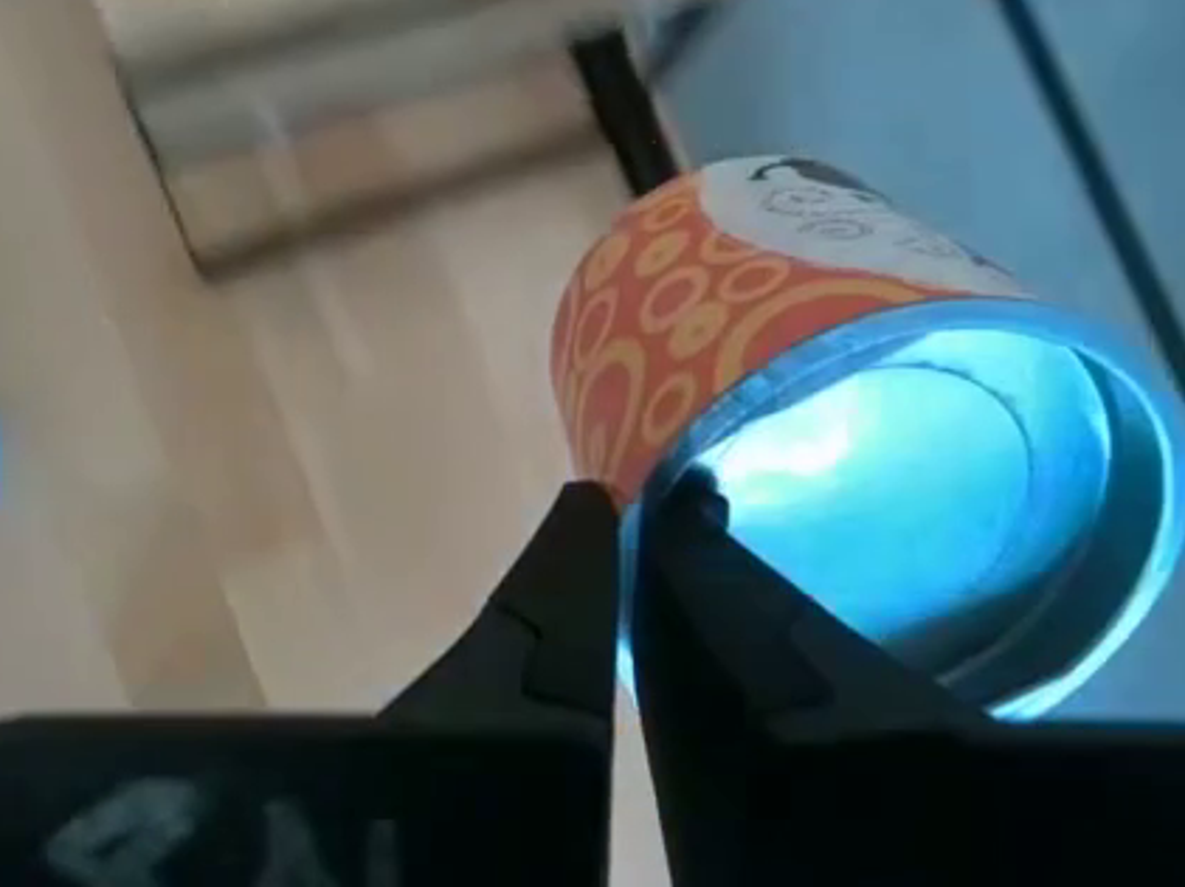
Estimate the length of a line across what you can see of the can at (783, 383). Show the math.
Physical size ≈ 8.3 cm
Edges: (566, 287), (1176, 558)
Apparent size = sqrt((1176 - 566)^2 + (558 - 287)^2) = 667 px
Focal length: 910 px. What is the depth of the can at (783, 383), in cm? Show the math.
Distance = focal length * physical size / apparent size = 910 * 8.3 / 667 = 11.3 cm
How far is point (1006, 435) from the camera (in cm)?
11.5
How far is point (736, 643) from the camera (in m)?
0.067
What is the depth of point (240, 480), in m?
0.381
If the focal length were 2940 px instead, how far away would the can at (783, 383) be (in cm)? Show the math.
Distance = focal length * physical size / apparent size = 2940 * 8.3 / 667 = 36.6 cm
